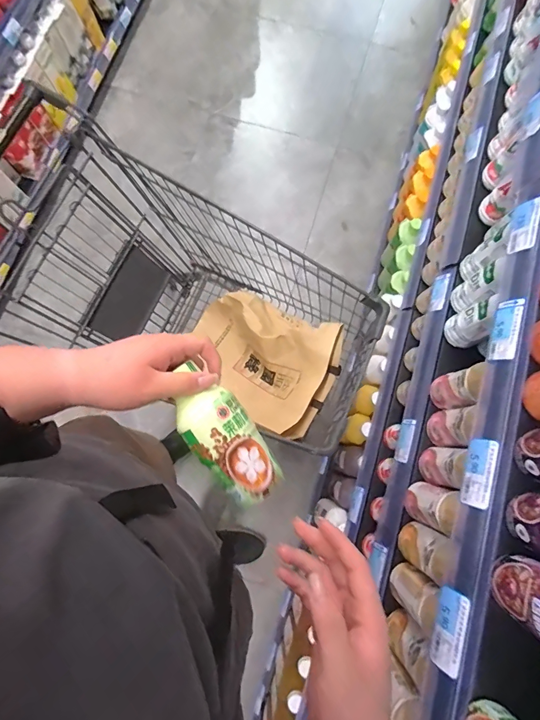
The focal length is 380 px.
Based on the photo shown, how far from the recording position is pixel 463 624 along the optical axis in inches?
15.76

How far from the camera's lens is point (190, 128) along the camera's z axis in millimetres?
1675

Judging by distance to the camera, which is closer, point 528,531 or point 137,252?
point 528,531

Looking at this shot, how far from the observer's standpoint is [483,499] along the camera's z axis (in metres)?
0.430

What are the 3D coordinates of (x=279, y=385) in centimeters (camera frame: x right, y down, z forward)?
(2.4, 6.5, 96.4)

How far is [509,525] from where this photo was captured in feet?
1.338

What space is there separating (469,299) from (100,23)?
6.090 ft

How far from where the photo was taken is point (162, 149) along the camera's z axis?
1.663 metres

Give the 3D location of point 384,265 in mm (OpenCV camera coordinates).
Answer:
(404, -335, 1350)

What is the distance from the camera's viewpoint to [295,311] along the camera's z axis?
1056mm

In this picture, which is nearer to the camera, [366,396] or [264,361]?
[264,361]

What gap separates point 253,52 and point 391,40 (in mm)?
656

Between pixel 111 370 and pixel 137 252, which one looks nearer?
pixel 111 370

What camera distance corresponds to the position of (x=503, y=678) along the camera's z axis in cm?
42.1

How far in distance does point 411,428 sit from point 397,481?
4.00 inches

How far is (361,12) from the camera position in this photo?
1.819 m

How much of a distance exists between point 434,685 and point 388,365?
0.711 meters

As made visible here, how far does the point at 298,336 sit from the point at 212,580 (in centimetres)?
63.4

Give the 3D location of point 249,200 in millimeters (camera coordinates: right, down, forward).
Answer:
(-89, -701, 1670)

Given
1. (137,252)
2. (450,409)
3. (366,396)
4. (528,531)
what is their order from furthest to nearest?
(366,396), (137,252), (450,409), (528,531)

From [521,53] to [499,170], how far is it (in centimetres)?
28.7

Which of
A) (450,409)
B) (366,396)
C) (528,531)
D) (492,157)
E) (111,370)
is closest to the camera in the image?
(111,370)

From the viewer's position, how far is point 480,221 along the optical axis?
0.777m
